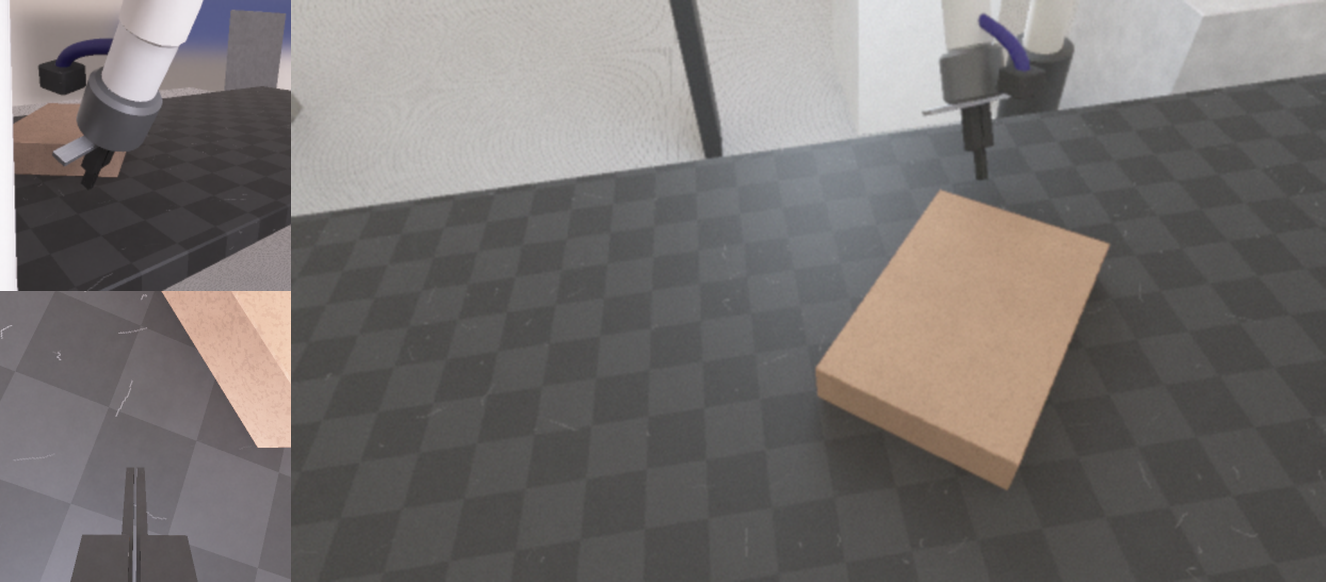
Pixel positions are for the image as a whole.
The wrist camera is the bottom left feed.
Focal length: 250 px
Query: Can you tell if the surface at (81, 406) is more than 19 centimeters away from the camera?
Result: no
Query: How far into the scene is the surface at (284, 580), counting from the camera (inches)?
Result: Maybe 5.5 inches.
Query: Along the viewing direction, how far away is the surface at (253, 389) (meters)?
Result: 0.116 meters, roughly.
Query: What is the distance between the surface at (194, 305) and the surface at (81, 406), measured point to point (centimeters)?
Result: approx 7.7 centimeters
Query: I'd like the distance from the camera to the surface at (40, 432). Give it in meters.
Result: Estimated at 0.119 meters.
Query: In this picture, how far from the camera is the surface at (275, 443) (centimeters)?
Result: Roughly 12.4 centimeters.
